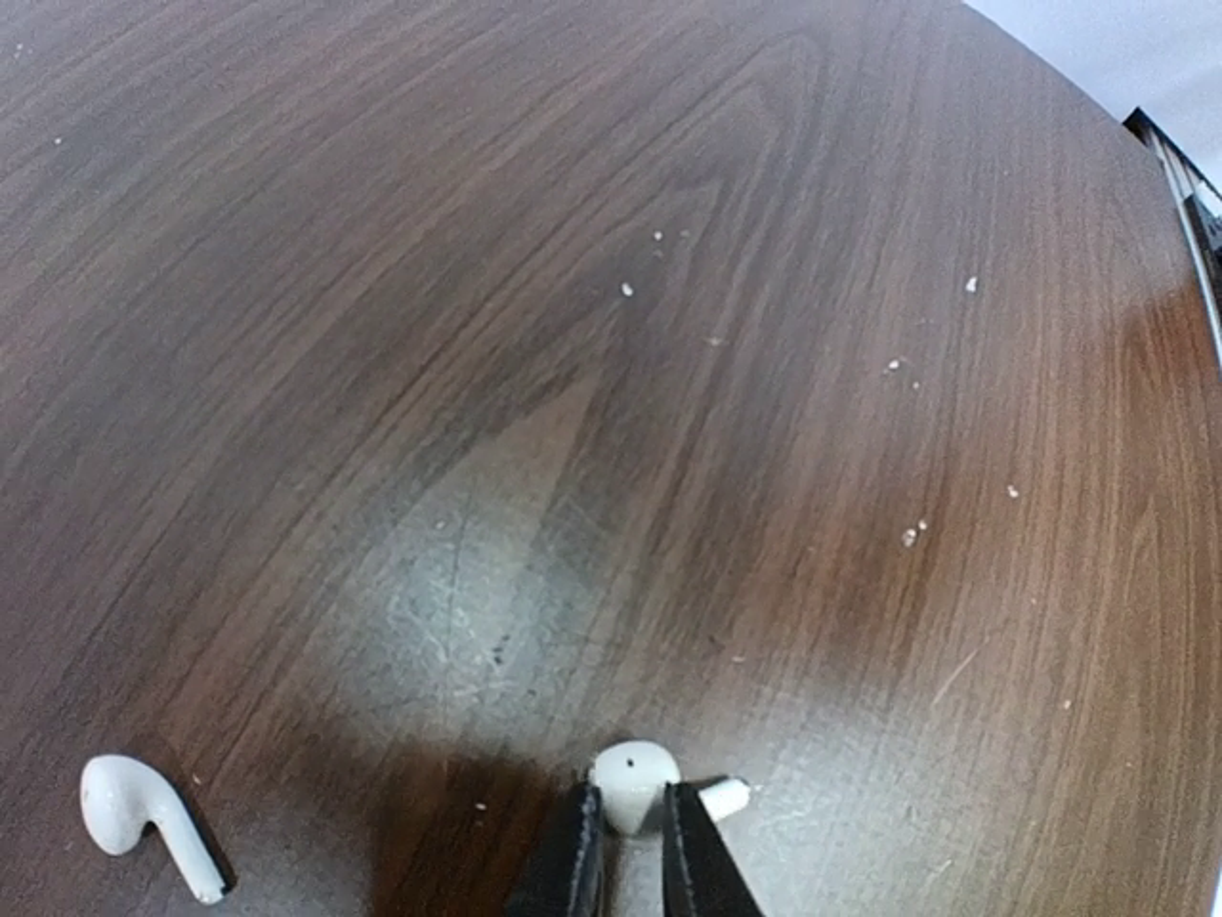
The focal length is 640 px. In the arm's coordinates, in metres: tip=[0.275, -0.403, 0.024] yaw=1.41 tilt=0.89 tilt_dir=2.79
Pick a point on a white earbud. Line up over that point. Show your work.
White earbud: pixel (125, 793)
Spot straight below the gripper: (625, 808)
Error right in the picture ~ -0.089 m
Error up in the picture ~ -0.008 m (measured parallel to the ground, though from here the point appears above the landing spot)
Picture right, in the arm's axes = (cos(yaw), sin(yaw)) = (cos(1.41), sin(1.41)) = (0.160, 0.987)
Picture up, in the arm's axes = (-sin(yaw), cos(yaw)) = (-0.987, 0.160)
Move = error right * picture right + error up * picture up = -0.089 * (0.160, 0.987) + (-0.008) * (-0.987, 0.160) = (-0.006, -0.089) m
Goal = tip + move = (0.275, -0.403) + (-0.006, -0.089) = (0.269, -0.492) m
Distance to move = sqrt((-0.006)**2 + (-0.089)**2) = 0.089 m
Lined up already (within 0.02 m)? 0.089 >= 0.02, so no
